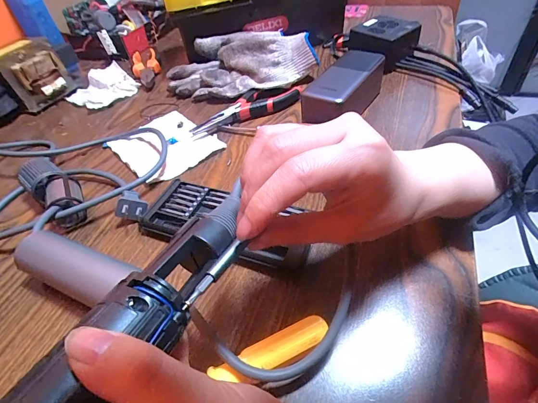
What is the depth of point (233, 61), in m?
0.446
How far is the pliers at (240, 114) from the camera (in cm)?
42.6
